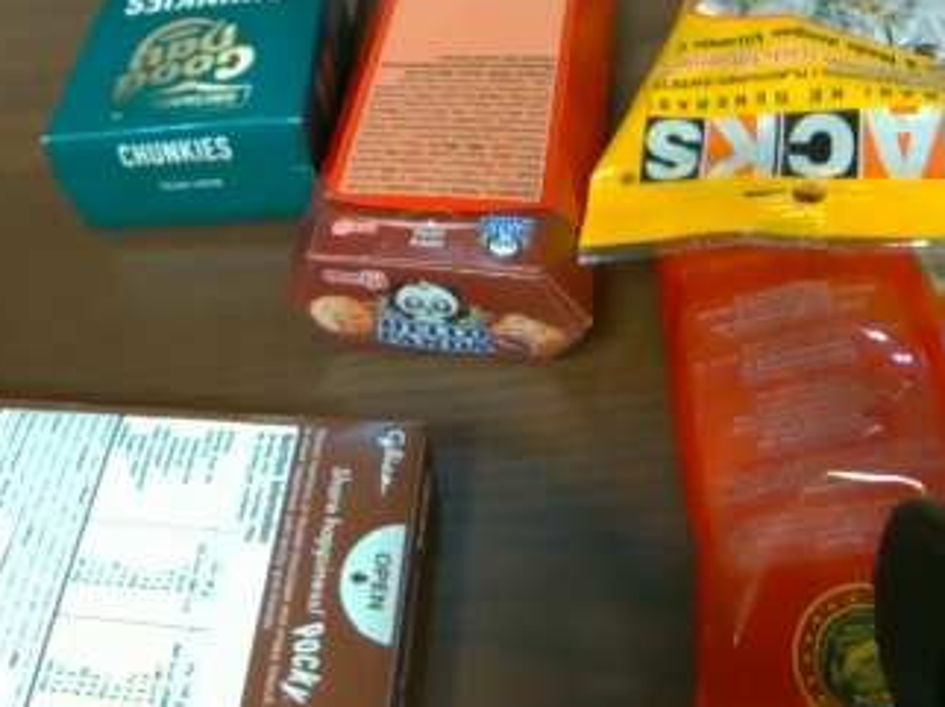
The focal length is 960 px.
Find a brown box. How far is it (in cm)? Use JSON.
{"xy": [441, 268], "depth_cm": 23.2}
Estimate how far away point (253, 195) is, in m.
0.285
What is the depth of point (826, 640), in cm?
18.5
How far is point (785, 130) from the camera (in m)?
0.237
